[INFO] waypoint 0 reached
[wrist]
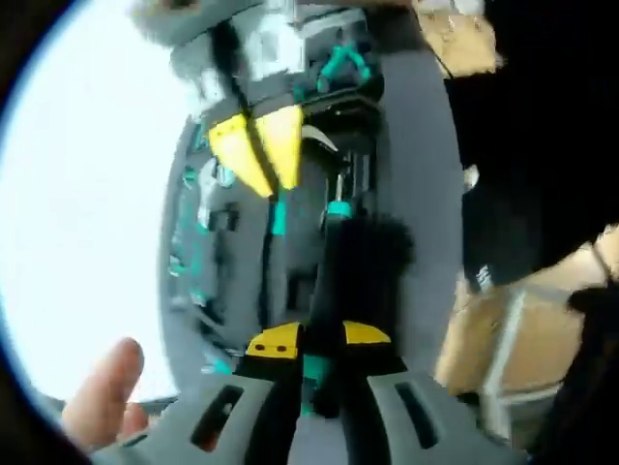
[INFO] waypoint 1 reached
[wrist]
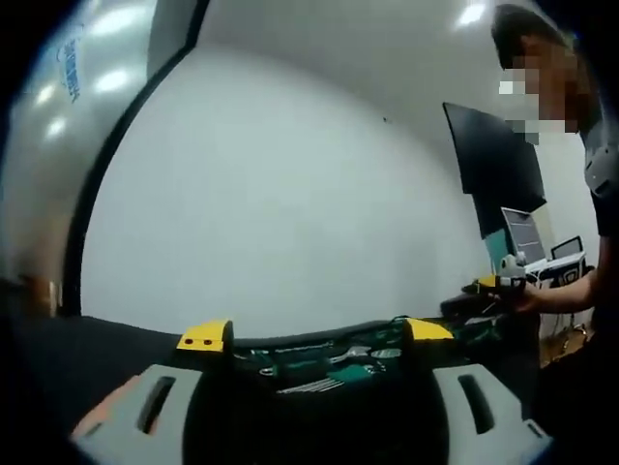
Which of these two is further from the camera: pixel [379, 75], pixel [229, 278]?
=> pixel [379, 75]
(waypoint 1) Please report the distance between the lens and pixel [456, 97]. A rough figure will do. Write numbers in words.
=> one hundred thirty-seven centimetres
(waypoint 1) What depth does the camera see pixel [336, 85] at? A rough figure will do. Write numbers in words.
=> one hundred twenty-nine centimetres
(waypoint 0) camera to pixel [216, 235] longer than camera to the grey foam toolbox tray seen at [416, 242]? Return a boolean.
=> true
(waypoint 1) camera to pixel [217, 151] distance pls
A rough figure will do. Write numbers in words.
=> sixty-nine centimetres
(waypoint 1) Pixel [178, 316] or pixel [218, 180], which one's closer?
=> pixel [178, 316]
